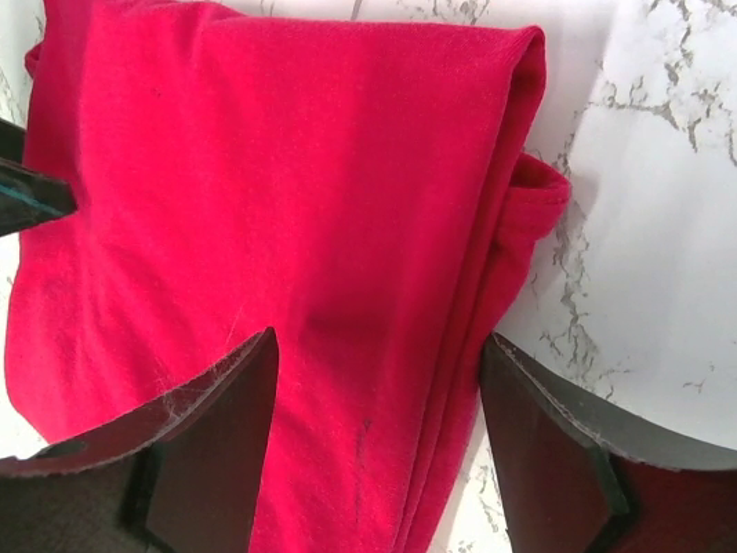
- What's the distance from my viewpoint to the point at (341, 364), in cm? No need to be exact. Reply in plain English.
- The depth of the point at (341, 364) is 16cm.
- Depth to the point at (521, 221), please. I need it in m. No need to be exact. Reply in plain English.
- The z-distance from the camera to the point at (521, 221) is 0.13m.
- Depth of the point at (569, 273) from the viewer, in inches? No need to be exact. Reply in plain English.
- The point at (569, 273) appears at a camera distance of 5in.
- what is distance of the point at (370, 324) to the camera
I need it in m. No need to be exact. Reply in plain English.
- The point at (370, 324) is at a depth of 0.15m.
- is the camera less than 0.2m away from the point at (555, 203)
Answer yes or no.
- yes
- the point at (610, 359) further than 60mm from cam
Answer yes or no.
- yes
